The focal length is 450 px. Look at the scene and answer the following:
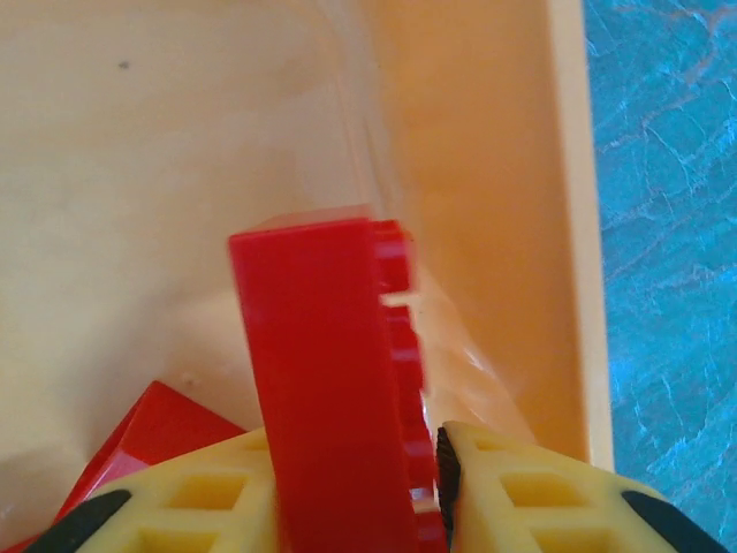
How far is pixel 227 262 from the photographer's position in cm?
12.0

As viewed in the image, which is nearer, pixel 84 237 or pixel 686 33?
pixel 84 237

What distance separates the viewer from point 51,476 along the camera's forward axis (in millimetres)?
121

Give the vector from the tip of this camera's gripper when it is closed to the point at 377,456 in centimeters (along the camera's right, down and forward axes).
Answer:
(0.0, -1.0, -3.2)

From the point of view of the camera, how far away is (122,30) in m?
0.103

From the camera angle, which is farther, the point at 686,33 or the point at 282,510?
the point at 686,33

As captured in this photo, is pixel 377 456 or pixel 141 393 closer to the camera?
pixel 377 456

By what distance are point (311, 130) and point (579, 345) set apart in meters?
0.082

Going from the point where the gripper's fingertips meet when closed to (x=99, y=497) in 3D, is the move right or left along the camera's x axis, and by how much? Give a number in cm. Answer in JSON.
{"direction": "left", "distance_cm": 3.8}

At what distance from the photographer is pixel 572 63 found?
69mm

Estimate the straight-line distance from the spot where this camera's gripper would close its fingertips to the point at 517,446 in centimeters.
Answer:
3.0

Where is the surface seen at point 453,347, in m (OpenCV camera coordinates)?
(0.023, 0.021, 0.128)

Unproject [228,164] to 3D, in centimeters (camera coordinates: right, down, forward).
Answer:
(-3.7, -2.8, 11.5)

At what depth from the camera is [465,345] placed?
0.406 feet

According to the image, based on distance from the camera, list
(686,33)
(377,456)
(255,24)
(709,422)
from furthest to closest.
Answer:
(709,422), (686,33), (255,24), (377,456)

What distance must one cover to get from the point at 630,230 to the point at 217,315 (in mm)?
136

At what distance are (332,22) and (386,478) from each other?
4.09 inches

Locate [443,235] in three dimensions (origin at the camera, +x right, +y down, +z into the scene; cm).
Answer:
(1.8, -1.0, 11.8)

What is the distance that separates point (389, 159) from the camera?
12.1 cm

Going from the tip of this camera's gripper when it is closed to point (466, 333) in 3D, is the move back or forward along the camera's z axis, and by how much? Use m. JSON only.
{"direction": "forward", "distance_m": 0.029}

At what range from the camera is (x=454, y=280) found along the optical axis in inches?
4.68

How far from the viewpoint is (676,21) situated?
0.461 feet

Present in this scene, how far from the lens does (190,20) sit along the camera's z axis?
0.347 feet

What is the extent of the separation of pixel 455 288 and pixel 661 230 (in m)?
0.089

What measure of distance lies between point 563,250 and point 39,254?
0.119 metres

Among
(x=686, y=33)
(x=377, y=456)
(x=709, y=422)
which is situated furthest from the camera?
(x=709, y=422)

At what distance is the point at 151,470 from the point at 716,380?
0.666 ft
